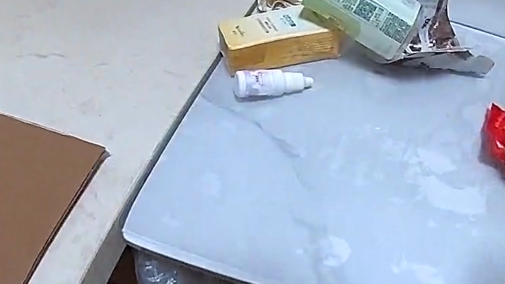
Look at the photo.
Operator: Sweeping your gaze from the left side of the picture, which of the green pack or the silver wrapper located at x=434, y=42 would you notice earlier?
Robot: the green pack
Operator: Trading the positions of the silver wrapper located at x=434, y=42 and the green pack, which of them, the silver wrapper located at x=434, y=42 or the green pack, moves to the right?
Robot: the green pack
Operator: If this photo were cut into a left photo and a right photo, which one, left or right, would the red wrapper located at x=500, y=143 mostly be missing from?
Robot: left
Operator: If the image is read out row by row starting from the top, is the small white bottle located at x=270, y=83 reached after the green pack?
Robot: yes
Operator: The red wrapper located at x=500, y=143 would linger in the frame longest under a pan in which direction, left or right?
Robot: right
Operator: Rotating the picture 90 degrees counterclockwise, which would sit farther left, the green pack or the red wrapper located at x=500, y=143?
Robot: the green pack
